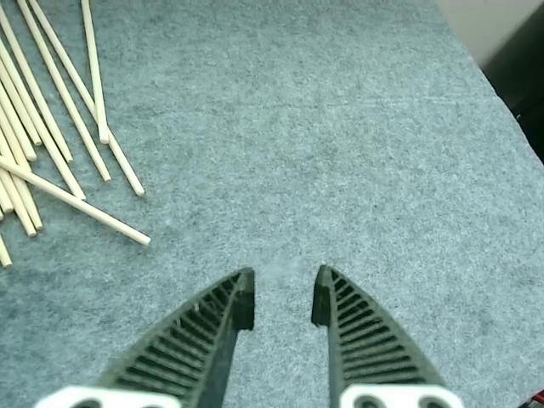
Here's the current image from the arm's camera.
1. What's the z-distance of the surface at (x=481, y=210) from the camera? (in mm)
Approx. 363 mm
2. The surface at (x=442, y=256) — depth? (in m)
Approx. 0.326 m
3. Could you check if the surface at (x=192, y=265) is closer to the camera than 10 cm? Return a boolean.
False
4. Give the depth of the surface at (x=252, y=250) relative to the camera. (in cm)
Approx. 27.9 cm
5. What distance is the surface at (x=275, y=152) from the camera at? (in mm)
Approx. 325 mm
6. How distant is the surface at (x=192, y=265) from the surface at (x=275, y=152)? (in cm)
Approx. 12.1 cm
